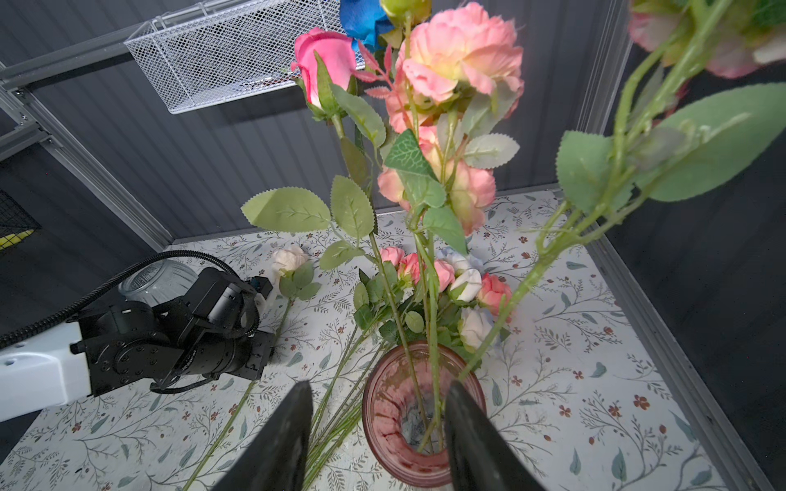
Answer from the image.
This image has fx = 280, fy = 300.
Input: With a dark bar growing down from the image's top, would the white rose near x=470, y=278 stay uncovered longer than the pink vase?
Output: No.
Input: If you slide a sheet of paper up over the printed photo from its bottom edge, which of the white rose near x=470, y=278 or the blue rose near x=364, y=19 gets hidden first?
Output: The white rose.
